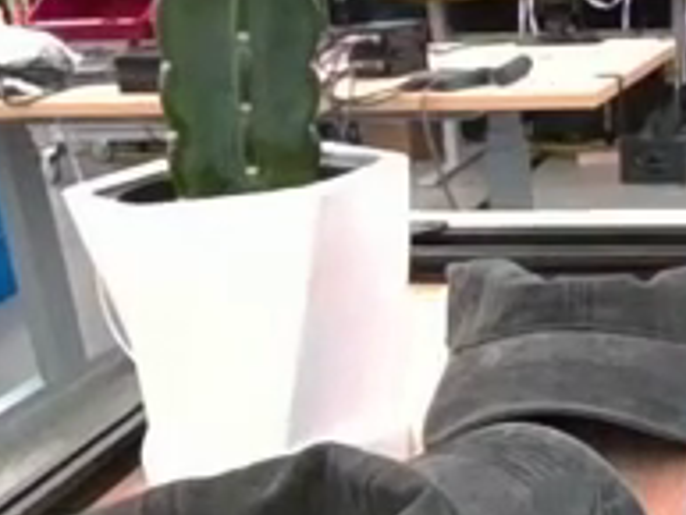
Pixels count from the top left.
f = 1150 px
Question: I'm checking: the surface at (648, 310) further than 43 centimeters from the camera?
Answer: Yes.

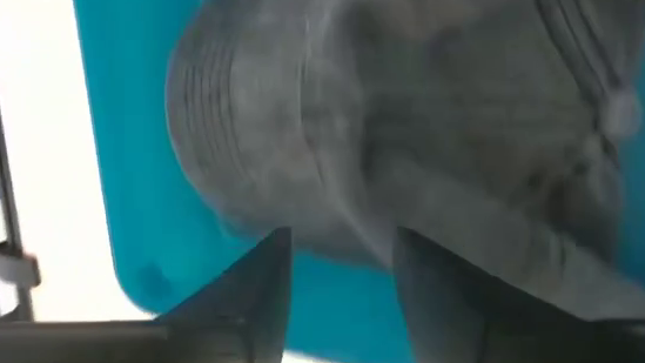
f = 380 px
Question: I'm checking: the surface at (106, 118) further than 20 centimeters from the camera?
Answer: No.

